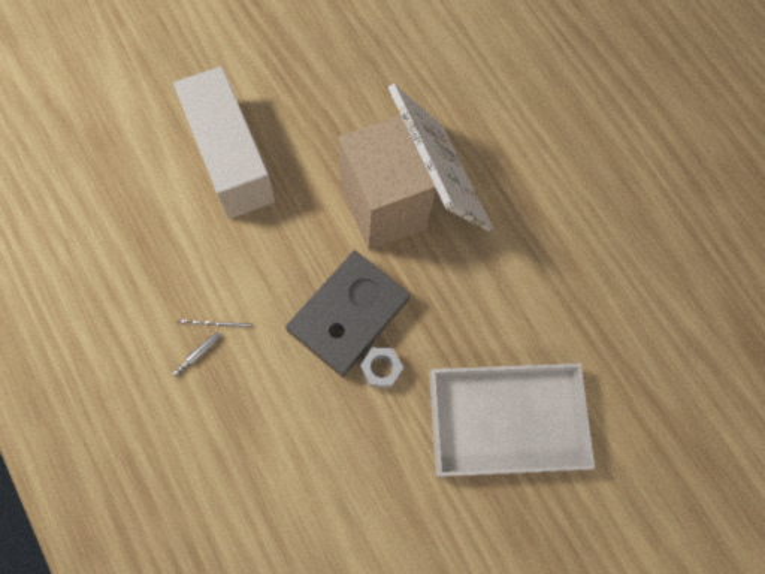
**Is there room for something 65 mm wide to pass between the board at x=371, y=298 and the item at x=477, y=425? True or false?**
false

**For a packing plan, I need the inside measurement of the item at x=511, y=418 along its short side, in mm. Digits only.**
67

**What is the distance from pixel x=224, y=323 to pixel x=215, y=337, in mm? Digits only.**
12

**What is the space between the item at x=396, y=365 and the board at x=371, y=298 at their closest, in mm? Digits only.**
3

